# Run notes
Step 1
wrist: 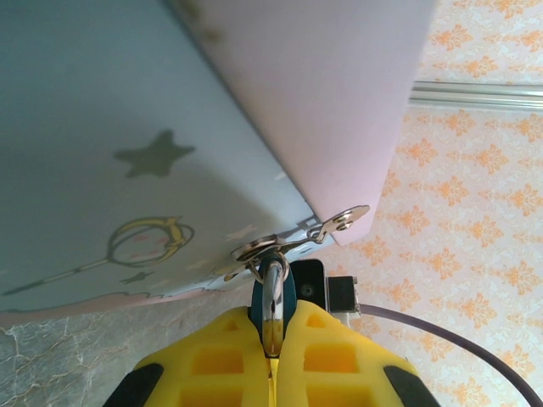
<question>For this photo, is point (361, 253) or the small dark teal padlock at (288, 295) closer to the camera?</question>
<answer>small dark teal padlock at (288, 295)</answer>
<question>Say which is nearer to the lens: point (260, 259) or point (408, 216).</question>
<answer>point (260, 259)</answer>
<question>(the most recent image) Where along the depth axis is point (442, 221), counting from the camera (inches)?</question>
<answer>24.9</answer>
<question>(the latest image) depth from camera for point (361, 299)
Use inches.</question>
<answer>24.9</answer>
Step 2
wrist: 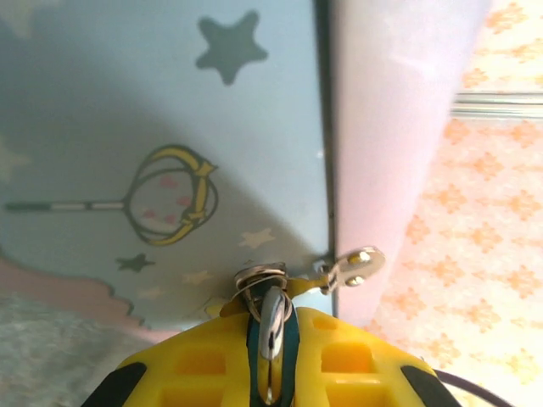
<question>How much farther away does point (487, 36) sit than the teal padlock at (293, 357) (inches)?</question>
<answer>17.9</answer>
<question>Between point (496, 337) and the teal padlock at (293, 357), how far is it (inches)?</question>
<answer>26.9</answer>
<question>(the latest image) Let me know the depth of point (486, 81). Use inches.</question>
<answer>24.6</answer>
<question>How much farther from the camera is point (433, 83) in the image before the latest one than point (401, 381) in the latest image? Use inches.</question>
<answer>23.9</answer>
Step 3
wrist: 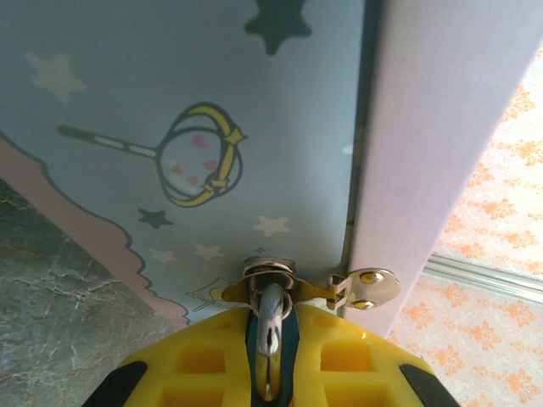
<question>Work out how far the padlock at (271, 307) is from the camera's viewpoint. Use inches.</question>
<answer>2.7</answer>
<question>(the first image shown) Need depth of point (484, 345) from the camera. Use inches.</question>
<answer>22.4</answer>
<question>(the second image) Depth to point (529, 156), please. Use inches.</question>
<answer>25.1</answer>
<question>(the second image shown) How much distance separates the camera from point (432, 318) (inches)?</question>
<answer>24.2</answer>
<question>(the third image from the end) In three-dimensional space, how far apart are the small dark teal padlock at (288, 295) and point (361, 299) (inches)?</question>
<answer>23.5</answer>
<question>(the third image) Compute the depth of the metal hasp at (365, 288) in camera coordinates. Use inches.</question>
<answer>3.3</answer>
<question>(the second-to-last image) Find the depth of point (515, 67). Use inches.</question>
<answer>22.6</answer>
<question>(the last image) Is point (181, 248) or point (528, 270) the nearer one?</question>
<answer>point (181, 248)</answer>
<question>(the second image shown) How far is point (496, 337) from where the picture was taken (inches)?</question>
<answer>23.0</answer>
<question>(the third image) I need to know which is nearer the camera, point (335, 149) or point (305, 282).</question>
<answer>point (335, 149)</answer>
